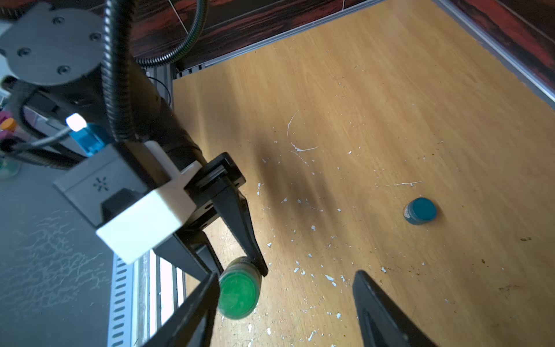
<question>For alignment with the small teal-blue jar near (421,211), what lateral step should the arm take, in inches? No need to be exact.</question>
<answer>8 to the right</answer>
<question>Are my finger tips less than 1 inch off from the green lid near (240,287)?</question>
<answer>No.</answer>
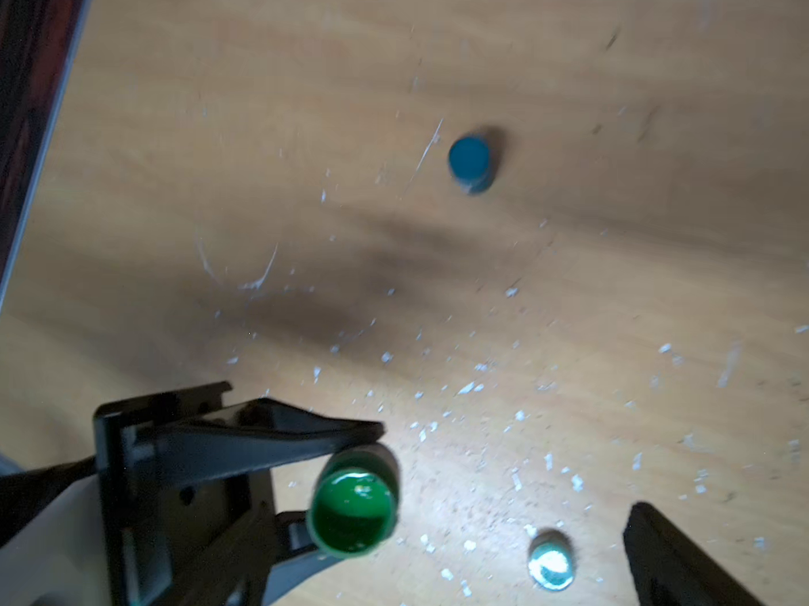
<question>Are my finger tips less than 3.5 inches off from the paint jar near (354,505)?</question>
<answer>Yes.</answer>
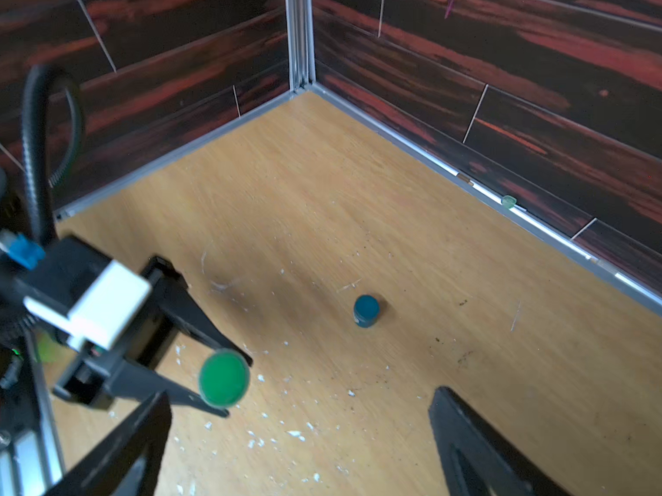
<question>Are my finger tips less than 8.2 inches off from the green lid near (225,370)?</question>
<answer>Yes.</answer>
